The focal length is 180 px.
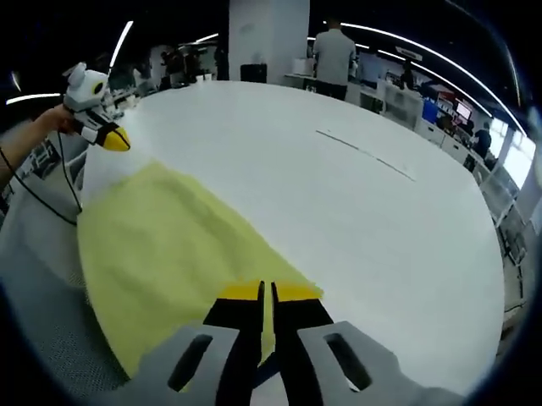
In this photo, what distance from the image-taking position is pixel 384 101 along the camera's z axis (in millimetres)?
1299

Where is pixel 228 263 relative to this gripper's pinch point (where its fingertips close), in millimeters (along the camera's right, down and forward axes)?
(-52, 5, 43)

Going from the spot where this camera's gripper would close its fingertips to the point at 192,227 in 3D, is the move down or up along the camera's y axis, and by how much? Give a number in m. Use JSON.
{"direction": "up", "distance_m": 0.026}

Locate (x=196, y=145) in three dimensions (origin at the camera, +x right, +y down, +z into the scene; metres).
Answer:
(-0.163, -0.134, 0.372)

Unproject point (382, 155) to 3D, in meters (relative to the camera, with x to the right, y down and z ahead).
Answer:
(0.296, -0.126, 0.386)

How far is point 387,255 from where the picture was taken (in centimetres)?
18.9

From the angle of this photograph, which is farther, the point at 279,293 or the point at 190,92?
the point at 190,92

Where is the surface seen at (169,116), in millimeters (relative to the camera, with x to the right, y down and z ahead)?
(-383, -339, 561)

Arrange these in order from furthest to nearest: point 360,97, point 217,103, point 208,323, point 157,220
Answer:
point 360,97 > point 217,103 > point 157,220 > point 208,323

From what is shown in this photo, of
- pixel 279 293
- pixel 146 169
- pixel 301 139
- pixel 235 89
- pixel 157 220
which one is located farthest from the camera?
pixel 235 89

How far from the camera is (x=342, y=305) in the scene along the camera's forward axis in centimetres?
14.8

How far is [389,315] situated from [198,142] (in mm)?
469

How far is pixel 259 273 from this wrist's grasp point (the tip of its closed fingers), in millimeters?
45

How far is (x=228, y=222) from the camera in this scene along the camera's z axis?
7.94 inches

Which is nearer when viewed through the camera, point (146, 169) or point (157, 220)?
point (157, 220)

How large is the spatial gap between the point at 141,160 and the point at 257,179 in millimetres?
289

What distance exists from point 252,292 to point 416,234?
10.64 inches

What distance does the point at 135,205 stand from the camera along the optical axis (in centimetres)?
21.8

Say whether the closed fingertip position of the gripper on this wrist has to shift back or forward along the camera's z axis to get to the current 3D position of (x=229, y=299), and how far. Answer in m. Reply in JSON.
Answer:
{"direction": "back", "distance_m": 0.044}

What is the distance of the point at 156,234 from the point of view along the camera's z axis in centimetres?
18.8

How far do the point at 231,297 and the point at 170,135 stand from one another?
481 millimetres

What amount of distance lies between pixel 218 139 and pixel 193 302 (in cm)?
35.5

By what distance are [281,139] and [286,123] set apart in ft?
0.377

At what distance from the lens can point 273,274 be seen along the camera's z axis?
167 mm

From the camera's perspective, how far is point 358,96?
172.2 centimetres

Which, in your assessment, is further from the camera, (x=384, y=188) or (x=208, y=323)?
(x=384, y=188)

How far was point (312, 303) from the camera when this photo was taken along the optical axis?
0.079m
